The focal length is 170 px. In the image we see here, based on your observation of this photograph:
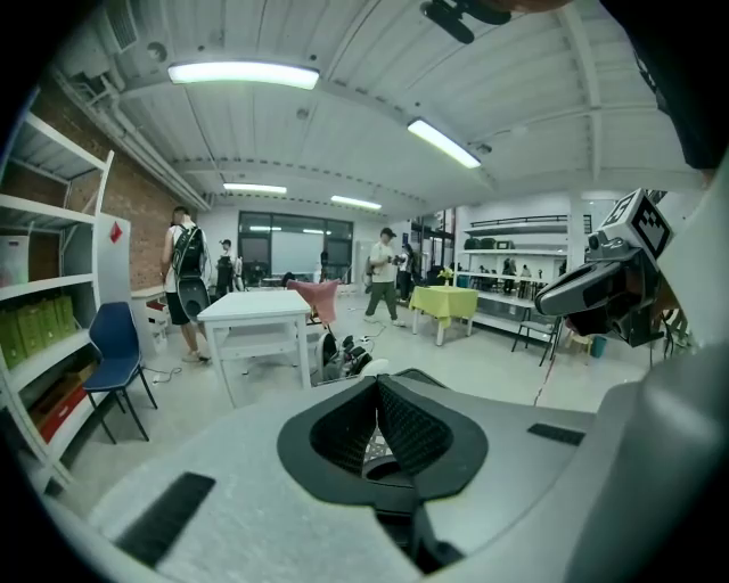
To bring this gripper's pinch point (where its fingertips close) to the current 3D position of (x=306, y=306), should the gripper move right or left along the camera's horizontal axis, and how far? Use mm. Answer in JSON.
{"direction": "left", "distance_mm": 374}

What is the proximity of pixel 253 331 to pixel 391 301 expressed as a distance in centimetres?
232.1

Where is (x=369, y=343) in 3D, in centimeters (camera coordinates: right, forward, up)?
(-1.2, 221.9, -68.2)

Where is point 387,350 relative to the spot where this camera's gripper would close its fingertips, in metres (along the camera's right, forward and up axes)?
(0.207, 1.962, -0.674)

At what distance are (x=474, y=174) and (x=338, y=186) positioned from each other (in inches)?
98.98

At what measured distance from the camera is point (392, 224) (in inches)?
230.72

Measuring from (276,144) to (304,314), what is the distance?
8.942 feet

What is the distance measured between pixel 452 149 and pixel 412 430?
252.0 centimetres

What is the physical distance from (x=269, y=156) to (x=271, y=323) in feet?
9.38

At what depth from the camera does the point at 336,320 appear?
10.073 feet

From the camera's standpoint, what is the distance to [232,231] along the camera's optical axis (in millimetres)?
3670

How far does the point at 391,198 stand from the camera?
385.9cm

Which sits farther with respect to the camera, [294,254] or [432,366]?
[294,254]

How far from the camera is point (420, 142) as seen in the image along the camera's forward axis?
6.317 ft

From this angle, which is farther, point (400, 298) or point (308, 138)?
point (400, 298)

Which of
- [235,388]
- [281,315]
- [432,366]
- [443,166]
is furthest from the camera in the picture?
[443,166]

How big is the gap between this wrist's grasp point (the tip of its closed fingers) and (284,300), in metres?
1.17

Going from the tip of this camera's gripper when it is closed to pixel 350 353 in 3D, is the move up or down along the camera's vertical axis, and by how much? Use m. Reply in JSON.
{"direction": "down", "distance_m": 0.389}

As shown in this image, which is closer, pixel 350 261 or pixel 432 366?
pixel 432 366

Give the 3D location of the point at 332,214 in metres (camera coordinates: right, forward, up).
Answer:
(-1.174, 4.932, 2.363)

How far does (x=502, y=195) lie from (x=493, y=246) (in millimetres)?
1374

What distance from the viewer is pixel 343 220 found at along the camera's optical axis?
5.18 m

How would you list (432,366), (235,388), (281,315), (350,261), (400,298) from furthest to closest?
1. (350,261)
2. (400,298)
3. (432,366)
4. (235,388)
5. (281,315)

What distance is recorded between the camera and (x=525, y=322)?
70.40 inches

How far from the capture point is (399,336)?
2.50 m

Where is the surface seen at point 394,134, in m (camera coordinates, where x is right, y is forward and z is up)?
(0.323, 1.825, 2.111)

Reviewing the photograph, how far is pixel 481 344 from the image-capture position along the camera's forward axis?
2.19 metres
